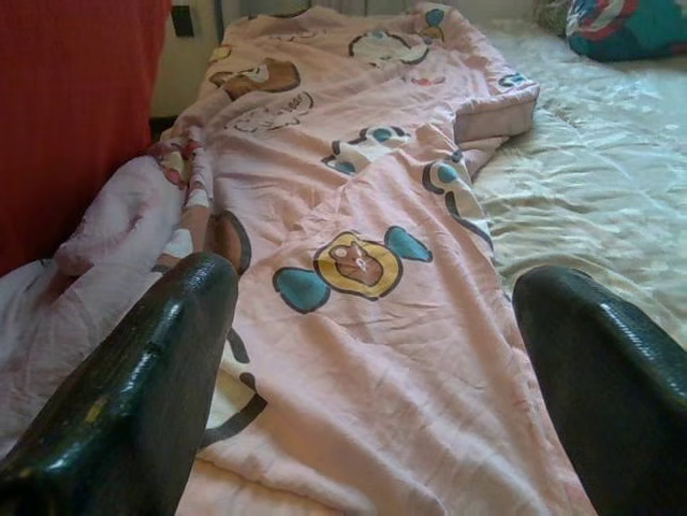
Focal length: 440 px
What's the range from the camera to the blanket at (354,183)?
approx. 0.486 metres

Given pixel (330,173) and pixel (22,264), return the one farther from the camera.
pixel (330,173)

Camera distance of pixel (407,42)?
approx. 1.017 metres

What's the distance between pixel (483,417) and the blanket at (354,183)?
approx. 0.284 metres

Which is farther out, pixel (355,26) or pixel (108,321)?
pixel (355,26)

